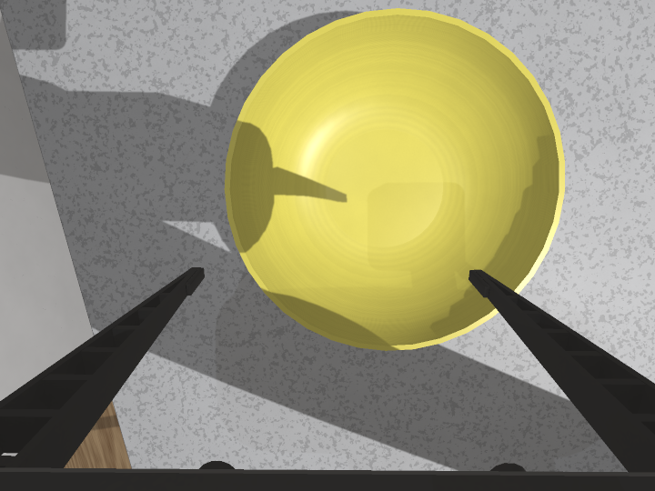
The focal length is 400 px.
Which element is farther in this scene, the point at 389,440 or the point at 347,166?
the point at 389,440

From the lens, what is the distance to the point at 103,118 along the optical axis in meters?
0.258

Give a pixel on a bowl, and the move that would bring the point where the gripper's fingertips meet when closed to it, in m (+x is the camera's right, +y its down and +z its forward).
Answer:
[393,178], offset (0.038, -0.054, 0.088)

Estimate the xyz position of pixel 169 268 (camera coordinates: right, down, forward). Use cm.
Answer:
(-10.8, 1.6, 27.2)

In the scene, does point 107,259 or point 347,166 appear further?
point 107,259

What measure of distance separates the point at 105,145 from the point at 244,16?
0.122 m

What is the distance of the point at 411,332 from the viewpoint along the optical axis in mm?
234

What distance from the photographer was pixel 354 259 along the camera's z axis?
260 mm

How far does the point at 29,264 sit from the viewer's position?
594 mm

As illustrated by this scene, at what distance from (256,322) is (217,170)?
0.106 m

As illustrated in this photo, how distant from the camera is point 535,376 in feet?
0.895

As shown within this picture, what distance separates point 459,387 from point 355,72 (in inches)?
8.61

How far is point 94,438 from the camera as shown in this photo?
3.746 feet

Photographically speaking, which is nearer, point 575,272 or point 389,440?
point 575,272

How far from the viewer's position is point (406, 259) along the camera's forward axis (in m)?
0.259

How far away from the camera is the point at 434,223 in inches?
10.04

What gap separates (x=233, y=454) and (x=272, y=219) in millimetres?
181

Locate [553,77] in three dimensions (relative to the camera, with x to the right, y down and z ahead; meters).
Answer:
(0.138, -0.102, 0.242)
